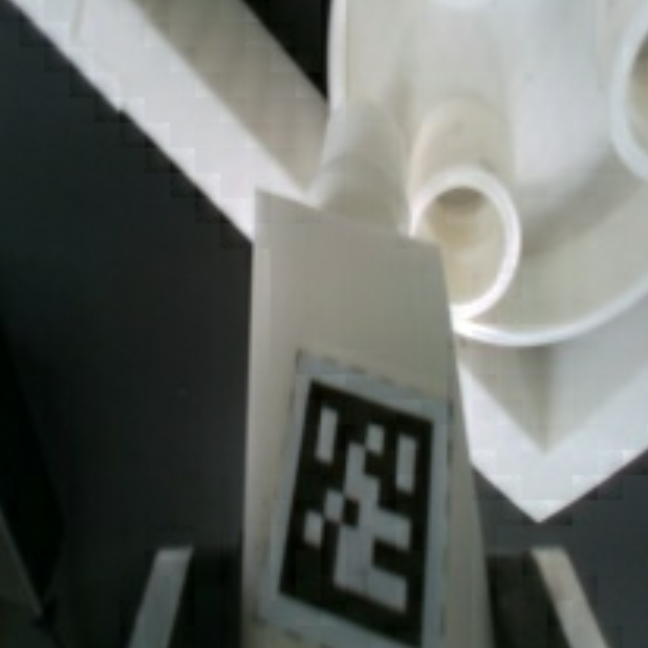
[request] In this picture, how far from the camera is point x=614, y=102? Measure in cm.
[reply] approximately 12.1 cm
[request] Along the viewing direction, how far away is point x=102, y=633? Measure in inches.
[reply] approximately 16.0 in
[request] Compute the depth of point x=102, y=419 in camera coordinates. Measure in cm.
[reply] approximately 27.1 cm
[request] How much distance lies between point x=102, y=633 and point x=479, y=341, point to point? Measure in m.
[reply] approximately 0.357 m
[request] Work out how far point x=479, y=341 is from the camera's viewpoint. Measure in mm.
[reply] approximately 174 mm
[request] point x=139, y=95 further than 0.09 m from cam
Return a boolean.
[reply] true
